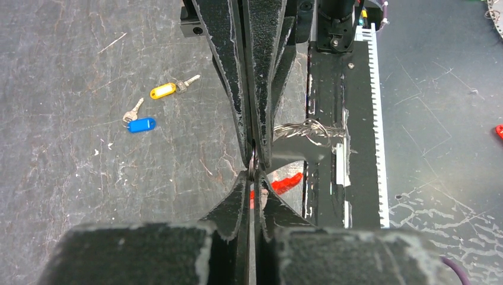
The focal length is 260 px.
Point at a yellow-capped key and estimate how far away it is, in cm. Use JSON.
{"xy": [165, 90], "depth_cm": 46.2}
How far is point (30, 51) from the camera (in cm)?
50.4
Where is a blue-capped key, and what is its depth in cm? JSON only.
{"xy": [142, 124], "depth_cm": 44.0}
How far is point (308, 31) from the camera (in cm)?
15.7
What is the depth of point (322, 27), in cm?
50.1
